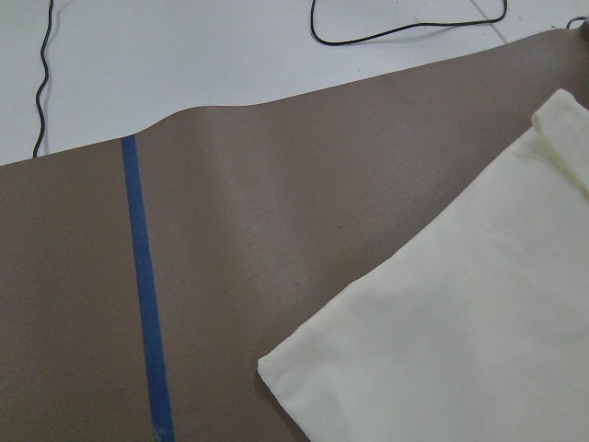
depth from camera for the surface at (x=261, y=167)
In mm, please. approximately 291 millimetres
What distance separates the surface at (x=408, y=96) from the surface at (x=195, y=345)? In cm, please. approximately 22.8 centimetres
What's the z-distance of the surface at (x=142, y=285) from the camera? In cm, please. approximately 25.2 centimetres
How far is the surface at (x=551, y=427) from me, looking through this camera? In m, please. approximately 0.207 metres
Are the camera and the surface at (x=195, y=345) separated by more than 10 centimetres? yep
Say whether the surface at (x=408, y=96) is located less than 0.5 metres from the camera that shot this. yep
